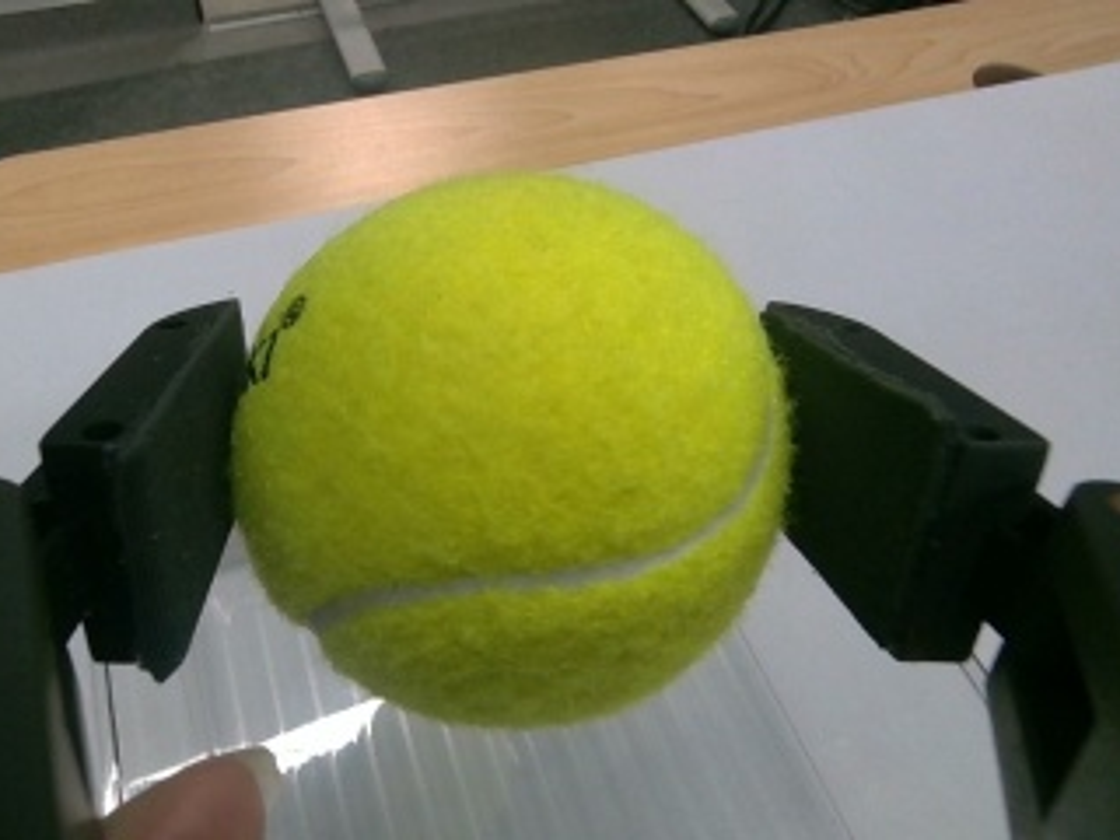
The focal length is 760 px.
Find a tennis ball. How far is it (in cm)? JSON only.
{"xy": [516, 453], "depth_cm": 7.8}
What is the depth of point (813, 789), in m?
0.199
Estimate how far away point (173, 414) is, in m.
0.084
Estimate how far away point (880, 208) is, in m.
0.329
